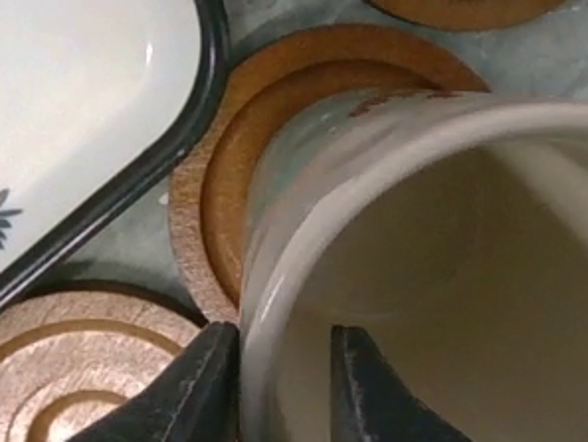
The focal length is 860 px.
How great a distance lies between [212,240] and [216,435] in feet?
0.46

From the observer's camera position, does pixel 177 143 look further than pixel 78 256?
No

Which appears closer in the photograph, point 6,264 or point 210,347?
point 210,347

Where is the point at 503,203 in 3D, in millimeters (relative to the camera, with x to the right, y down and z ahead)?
(54, -4, 218)

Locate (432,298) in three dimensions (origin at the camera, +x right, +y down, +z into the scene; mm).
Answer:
(39, 22, 238)

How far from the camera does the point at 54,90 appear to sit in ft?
0.82

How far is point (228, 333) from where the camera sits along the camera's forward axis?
0.14 meters

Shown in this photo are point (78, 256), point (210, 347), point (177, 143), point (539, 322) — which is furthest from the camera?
point (78, 256)

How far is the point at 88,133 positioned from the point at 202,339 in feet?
0.44

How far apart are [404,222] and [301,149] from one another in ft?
0.12

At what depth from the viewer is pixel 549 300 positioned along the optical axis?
20.3 centimetres

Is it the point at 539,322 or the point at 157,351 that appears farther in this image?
the point at 157,351

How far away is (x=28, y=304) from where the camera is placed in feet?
0.85

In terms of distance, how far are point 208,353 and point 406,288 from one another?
0.12m

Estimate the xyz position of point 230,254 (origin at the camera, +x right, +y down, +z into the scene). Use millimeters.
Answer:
(-19, 10, 262)

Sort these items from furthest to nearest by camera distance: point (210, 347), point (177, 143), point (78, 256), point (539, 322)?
1. point (78, 256)
2. point (177, 143)
3. point (539, 322)
4. point (210, 347)

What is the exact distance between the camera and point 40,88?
0.25 m

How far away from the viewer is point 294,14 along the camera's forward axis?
0.26 m

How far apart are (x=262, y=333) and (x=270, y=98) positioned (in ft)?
0.44

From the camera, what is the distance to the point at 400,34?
25.2 cm

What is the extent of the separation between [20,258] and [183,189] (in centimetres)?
5.1

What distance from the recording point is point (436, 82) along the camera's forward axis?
255 millimetres

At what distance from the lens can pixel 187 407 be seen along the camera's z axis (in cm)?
10.4
